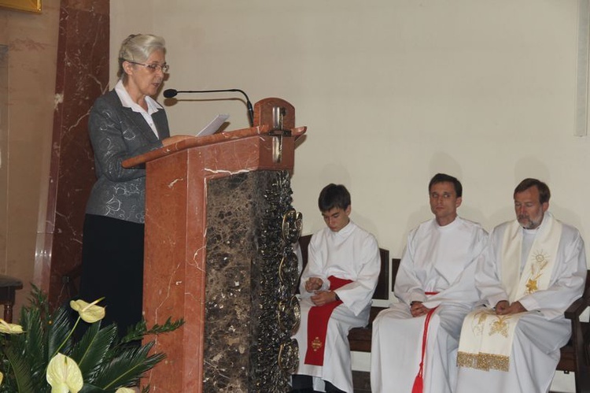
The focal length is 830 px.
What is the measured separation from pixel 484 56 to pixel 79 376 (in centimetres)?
553

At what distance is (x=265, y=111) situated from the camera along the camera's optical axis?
2787 mm

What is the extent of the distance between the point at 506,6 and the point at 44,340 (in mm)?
5492

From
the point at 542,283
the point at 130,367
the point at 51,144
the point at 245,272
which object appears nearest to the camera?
the point at 130,367

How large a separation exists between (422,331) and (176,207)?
3.42m

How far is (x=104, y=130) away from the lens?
3270mm

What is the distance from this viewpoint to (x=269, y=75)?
289 inches

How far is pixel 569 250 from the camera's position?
588cm

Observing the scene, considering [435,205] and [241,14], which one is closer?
[435,205]

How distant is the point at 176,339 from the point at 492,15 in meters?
4.81

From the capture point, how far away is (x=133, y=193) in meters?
3.29

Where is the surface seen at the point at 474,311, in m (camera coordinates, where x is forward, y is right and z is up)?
(5.76, 1.25, -0.80)

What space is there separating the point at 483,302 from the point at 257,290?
3780mm

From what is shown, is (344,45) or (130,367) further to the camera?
(344,45)

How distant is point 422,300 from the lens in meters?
6.20

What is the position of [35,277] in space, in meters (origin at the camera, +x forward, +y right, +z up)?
(6.91, -2.17, -0.68)

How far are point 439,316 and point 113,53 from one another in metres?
3.98

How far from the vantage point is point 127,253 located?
3170mm

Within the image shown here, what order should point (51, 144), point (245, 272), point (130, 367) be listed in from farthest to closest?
point (51, 144) → point (245, 272) → point (130, 367)

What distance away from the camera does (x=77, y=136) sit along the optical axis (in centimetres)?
707

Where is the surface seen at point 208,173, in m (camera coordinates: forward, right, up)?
(2.75, -0.29, 0.08)

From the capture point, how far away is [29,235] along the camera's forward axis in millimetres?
6871

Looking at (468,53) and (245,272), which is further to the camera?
(468,53)
